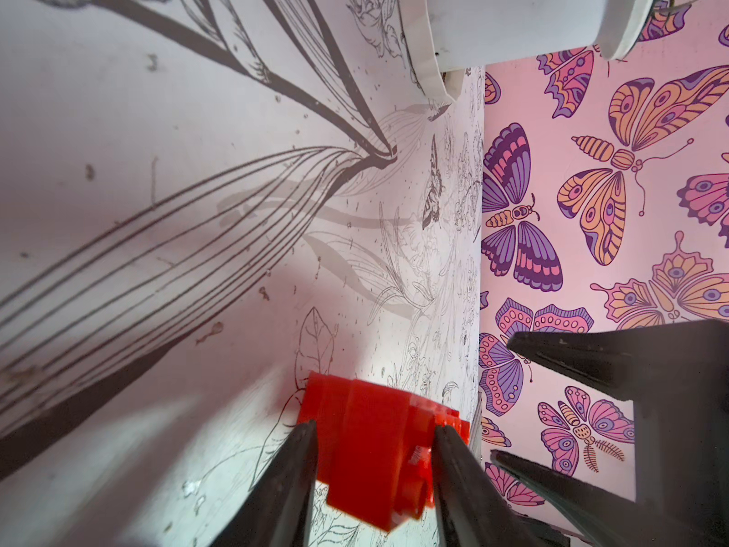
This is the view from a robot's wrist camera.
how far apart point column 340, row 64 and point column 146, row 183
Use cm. 11.1 centimeters
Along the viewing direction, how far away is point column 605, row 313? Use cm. 58.8 centimeters
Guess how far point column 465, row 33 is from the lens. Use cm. 22.2 centimeters
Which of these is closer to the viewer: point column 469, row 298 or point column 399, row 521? point column 399, row 521
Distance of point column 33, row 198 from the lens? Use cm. 6.1 centimeters
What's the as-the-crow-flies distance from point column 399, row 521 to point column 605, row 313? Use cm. 69.1 centimeters
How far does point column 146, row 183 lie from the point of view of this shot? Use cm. 7.8 centimeters
